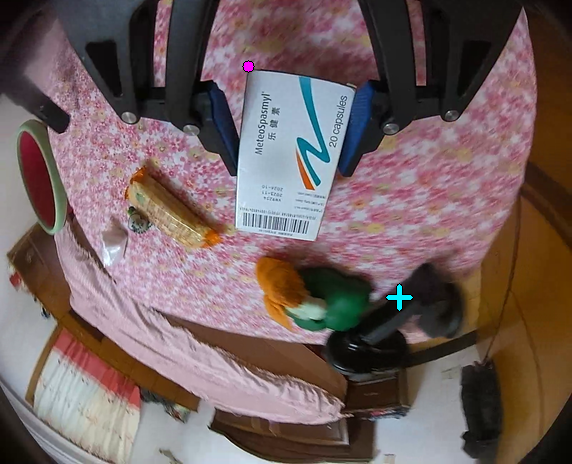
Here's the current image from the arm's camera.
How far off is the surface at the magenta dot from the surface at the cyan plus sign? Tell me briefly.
Just about 224 millimetres.
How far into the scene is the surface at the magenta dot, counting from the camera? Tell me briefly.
Maybe 109 millimetres.
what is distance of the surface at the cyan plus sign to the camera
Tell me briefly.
181 millimetres from the camera.
